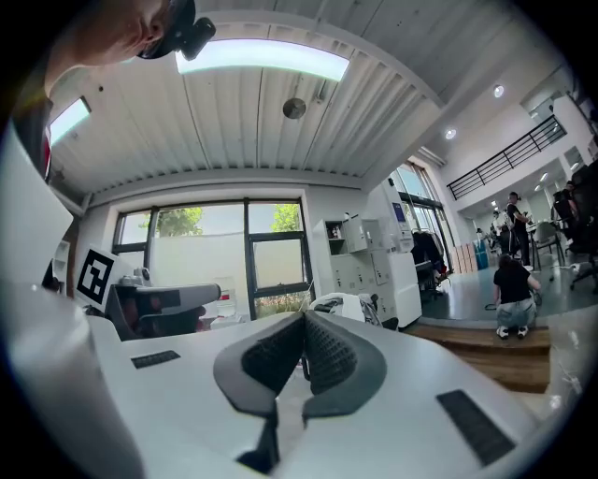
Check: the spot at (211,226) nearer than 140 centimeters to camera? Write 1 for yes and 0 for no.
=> 0
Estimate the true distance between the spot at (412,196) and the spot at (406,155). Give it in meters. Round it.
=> about 2.88 meters
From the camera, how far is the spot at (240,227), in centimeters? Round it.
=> about 226 centimeters
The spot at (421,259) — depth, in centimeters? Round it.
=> about 266 centimeters
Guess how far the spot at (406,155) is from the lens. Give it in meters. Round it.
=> about 1.74 meters
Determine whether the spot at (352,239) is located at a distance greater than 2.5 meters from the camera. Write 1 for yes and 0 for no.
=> 0
